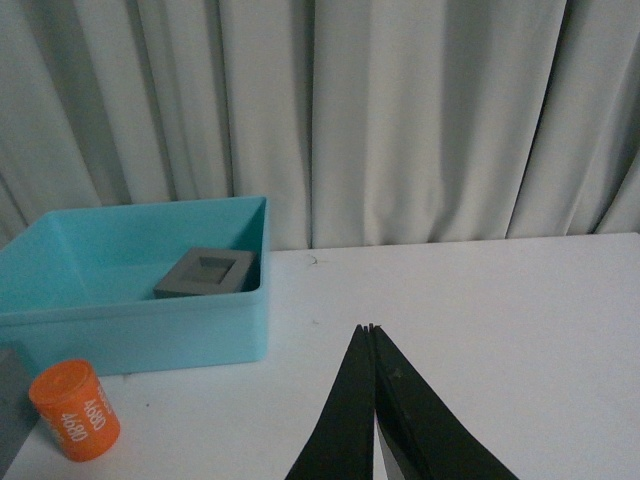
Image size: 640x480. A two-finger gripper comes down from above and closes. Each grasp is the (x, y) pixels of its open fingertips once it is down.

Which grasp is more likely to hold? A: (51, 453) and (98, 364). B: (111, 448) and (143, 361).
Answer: A

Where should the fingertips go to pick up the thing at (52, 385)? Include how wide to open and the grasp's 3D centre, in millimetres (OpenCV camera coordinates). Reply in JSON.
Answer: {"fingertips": [[28, 430], [114, 380]], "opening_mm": 68, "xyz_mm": [-211, 136, 338]}

